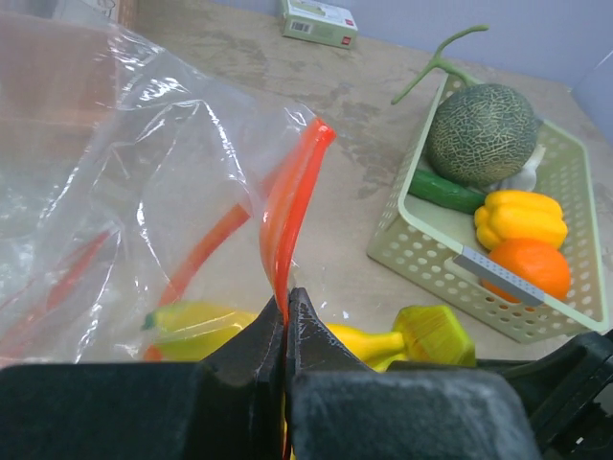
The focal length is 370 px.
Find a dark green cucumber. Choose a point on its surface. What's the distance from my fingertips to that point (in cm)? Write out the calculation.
Where the fingertips would meet: at (290, 296), depth ≈ 14.8 cm
Dark green cucumber: at (428, 186), depth ≈ 41.9 cm
Ahead = object depth - fingertip depth = 41.9 - 14.8 = 27.1 cm
Right of the fingertips ≈ 14.0 cm
Down from the fingertips ≈ -7.8 cm
Total distance = √(ahead² + right² + down²) = √(27.1² + 14.0² + (-7.8)²) = 31.5 cm
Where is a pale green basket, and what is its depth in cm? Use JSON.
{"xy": [422, 240], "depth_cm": 31.2}
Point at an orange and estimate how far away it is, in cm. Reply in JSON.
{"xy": [533, 259], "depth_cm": 34.6}
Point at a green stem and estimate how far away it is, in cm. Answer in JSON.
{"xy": [437, 61], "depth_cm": 45.6}
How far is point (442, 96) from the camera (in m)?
0.454
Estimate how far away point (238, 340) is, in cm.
9.3
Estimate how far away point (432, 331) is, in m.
0.226
